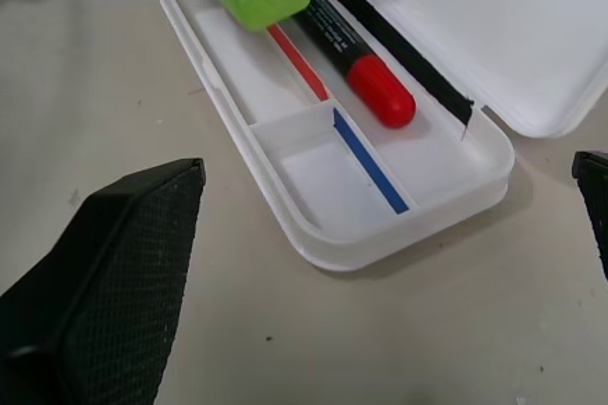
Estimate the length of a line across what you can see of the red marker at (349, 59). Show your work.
Actual size: about 1.6 cm
Endpoints: (339, 69), (366, 45)
Size in pixels = sqrt((366 - 339)^2 + (69 - 45)^2) = 36 px
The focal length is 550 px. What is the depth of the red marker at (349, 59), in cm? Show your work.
Distance from the camera = focal length * actual size / size in pixels = 550 * 1.6 / 36 = 24.4 cm
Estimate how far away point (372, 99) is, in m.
0.22
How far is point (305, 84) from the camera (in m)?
0.24
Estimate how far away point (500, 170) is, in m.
0.19
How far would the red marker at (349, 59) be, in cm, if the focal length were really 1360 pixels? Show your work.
Distance from the camera = focal length * actual size / size in pixels = 1360 * 1.6 / 36 = 60.4 cm
